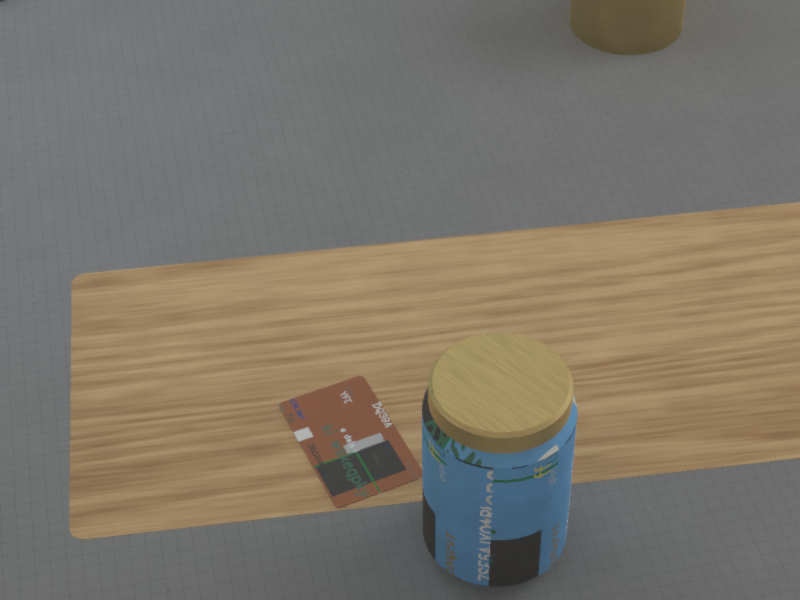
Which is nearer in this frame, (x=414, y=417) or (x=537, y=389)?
(x=537, y=389)

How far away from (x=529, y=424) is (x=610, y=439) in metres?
0.163

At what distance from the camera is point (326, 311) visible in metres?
1.021

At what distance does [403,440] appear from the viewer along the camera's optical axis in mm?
943

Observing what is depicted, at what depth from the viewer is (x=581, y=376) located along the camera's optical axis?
0.978 meters

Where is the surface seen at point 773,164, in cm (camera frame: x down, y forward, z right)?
(-9.1, 111.8, 25.0)

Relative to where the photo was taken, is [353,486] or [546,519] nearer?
[546,519]

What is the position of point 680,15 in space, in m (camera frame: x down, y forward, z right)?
(-0.206, 1.210, 0.203)

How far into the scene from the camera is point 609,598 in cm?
86.4

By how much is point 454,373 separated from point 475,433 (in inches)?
1.53

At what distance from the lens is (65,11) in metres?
1.260

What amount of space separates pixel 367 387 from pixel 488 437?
7.66 inches

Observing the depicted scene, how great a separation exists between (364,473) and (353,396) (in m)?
0.059

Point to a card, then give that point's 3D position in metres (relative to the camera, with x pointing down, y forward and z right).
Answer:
[350,441], at (0.080, 0.943, -0.028)

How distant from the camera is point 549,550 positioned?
86.0 cm

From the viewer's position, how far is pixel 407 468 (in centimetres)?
92.8

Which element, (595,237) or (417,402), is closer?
(417,402)

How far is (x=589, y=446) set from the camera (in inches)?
36.97
